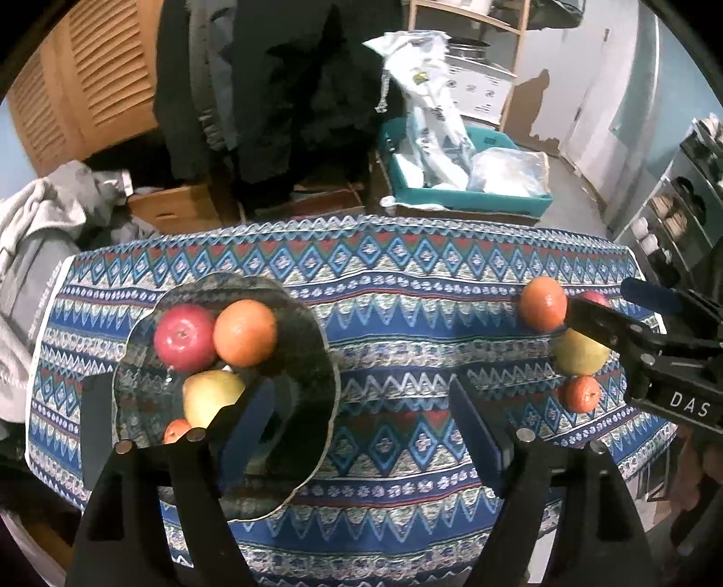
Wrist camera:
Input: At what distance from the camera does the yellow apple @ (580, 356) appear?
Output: Roughly 23.4 cm.
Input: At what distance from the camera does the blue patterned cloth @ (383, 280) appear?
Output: Roughly 29.1 cm.
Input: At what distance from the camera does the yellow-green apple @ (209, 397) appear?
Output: Roughly 19.7 cm.
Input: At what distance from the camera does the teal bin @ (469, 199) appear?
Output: Roughly 44.6 cm.
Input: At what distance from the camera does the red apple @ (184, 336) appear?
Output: Roughly 22.1 cm.
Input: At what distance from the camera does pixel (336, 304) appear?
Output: Roughly 29.3 cm.
